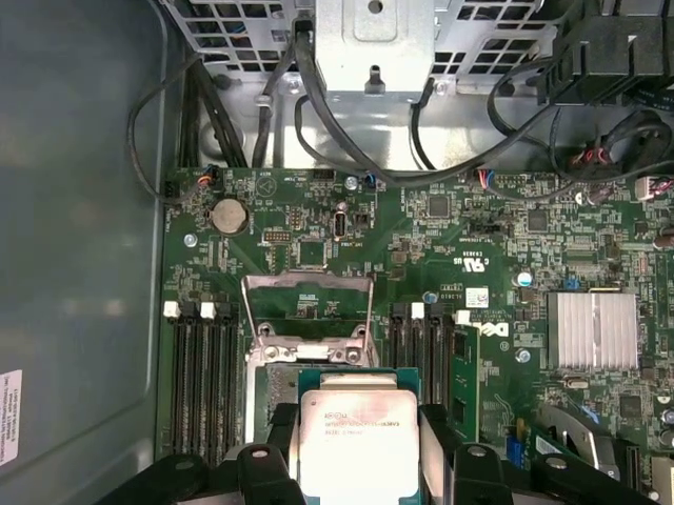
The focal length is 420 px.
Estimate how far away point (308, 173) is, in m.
0.249
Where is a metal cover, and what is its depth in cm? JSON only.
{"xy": [593, 328], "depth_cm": 22.8}
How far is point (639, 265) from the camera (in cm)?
24.0
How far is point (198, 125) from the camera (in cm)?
26.7
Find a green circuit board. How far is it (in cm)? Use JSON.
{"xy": [448, 244], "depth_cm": 24.4}
